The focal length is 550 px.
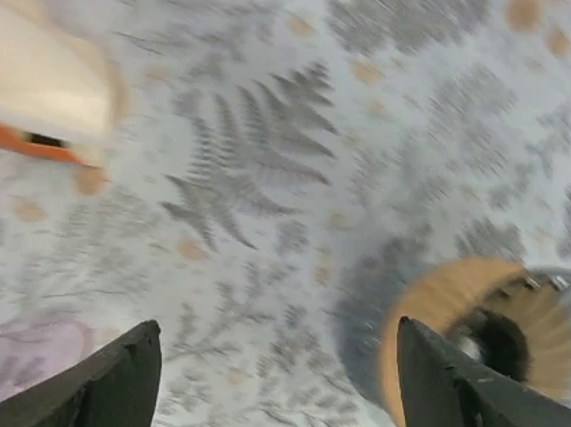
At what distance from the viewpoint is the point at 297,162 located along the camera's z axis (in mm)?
403

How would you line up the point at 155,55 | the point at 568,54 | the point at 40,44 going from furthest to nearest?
the point at 568,54
the point at 155,55
the point at 40,44

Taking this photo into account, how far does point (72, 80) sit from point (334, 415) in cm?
28.4

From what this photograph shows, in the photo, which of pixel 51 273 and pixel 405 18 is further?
pixel 405 18

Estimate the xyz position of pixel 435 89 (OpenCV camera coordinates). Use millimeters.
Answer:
(114, -94, 428)

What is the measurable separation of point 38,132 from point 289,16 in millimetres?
201

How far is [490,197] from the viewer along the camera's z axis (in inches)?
17.00

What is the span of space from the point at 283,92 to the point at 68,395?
13.25 inches

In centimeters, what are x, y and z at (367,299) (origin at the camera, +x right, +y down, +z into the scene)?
(6.1, 6.5, 40.6)

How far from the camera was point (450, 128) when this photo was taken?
0.429 metres

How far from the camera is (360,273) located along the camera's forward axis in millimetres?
407

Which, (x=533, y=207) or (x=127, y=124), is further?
(x=533, y=207)

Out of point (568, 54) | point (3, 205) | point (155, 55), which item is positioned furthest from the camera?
point (568, 54)

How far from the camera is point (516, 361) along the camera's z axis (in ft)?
1.020

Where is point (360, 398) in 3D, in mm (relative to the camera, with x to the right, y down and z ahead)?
(56, 138, 400)

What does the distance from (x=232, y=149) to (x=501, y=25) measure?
0.235 meters

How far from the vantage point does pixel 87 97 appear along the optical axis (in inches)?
13.54

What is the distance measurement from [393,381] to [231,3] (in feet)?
0.917

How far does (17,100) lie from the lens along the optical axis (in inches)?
11.19

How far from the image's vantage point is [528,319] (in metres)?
0.307

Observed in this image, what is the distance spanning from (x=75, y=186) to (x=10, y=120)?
0.315 ft

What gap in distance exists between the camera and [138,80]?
385mm
